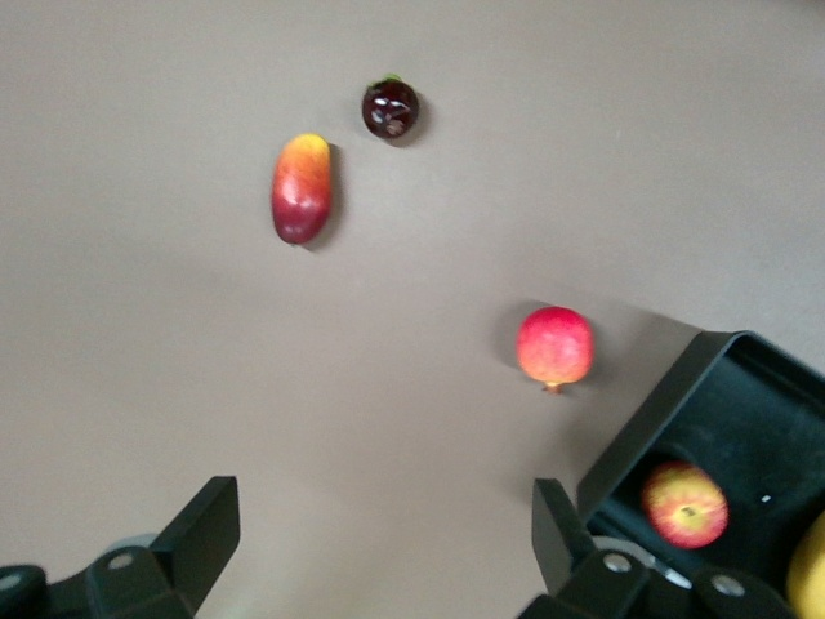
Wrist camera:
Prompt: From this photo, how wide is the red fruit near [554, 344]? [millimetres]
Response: 71 millimetres

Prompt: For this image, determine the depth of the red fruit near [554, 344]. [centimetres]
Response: Somewhere near 46.8 centimetres.

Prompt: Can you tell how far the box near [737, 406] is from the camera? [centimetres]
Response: Somewhere near 50.2 centimetres.

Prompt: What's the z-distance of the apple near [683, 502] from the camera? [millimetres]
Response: The depth is 459 millimetres.

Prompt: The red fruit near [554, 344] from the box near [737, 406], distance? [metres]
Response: The distance is about 0.210 metres.

